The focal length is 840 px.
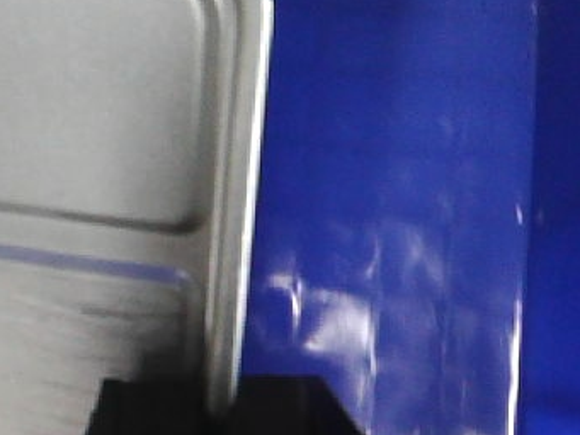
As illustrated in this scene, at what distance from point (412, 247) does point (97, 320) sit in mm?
226

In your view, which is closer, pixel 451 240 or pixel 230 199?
pixel 230 199

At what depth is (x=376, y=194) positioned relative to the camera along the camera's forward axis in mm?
348

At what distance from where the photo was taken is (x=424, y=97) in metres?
0.35

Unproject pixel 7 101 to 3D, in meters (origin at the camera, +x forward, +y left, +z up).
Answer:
(0.132, 0.045, 0.019)

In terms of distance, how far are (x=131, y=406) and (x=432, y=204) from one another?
0.834 ft

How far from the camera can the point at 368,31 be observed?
35.6cm

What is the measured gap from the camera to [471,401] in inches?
13.04

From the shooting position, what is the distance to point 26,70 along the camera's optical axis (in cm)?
13.1

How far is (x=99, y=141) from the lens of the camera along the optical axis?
131mm

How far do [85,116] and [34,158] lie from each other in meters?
0.01

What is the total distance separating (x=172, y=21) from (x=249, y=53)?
1.6 cm

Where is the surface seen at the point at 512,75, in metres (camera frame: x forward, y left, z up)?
(0.354, -0.090, 0.058)

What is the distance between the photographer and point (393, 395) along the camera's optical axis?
332mm

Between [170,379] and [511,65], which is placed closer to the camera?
[170,379]

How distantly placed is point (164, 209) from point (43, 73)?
0.03 metres

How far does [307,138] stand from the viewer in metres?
0.35

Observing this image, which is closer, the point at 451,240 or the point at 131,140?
the point at 131,140

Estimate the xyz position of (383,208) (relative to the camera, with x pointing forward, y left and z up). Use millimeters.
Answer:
(347, -37, 4)

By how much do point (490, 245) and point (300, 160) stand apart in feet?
0.27

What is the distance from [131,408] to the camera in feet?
0.35
